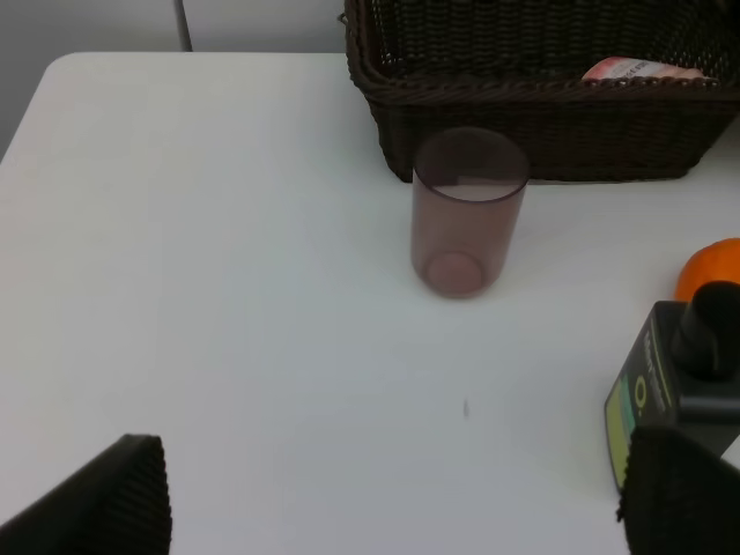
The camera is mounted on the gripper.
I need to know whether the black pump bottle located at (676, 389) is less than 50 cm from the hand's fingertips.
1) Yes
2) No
1)
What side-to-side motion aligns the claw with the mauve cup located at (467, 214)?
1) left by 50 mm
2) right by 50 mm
2)
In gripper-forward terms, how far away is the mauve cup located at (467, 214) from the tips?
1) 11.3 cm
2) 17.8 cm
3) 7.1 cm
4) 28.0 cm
4)
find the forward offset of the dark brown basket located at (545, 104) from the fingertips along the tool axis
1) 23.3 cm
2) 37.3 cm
2)
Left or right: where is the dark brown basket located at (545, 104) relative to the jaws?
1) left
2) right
2)
